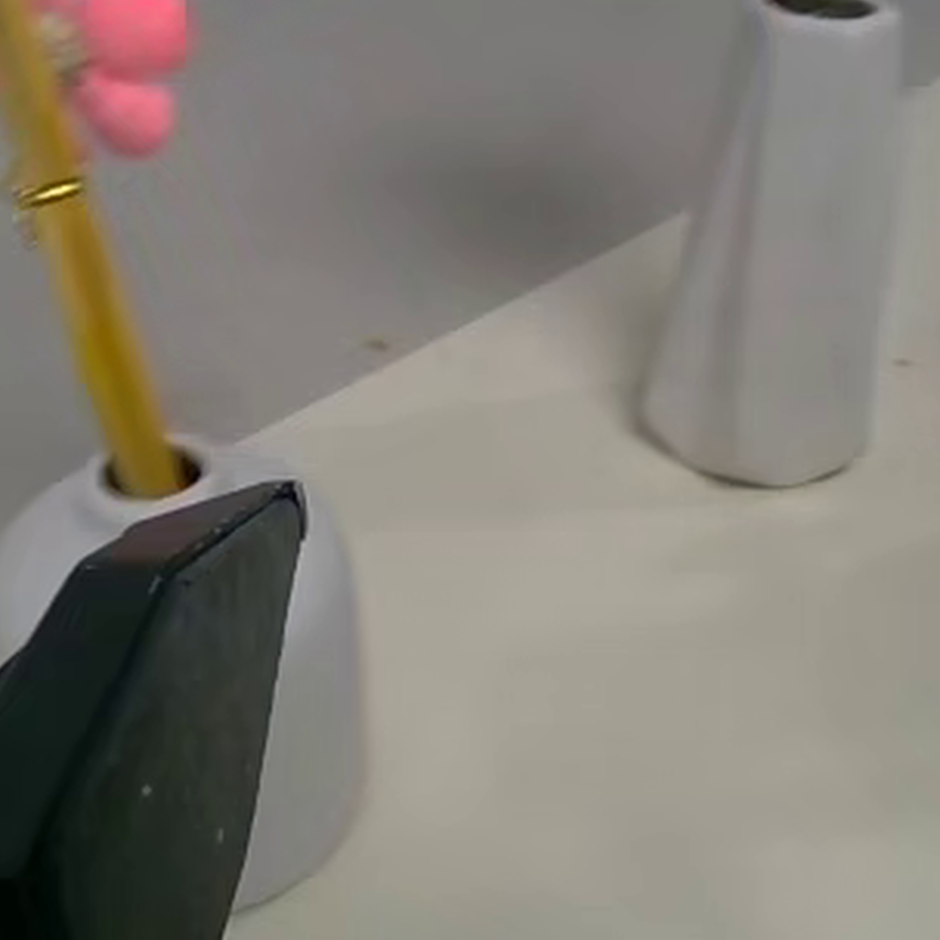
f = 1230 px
I'd like to know the width of the tall vase at (762, 372). I need it in mm.
59 millimeters.
longest dimension the tall vase at (762, 372)
I need it in mm.
136 millimeters.
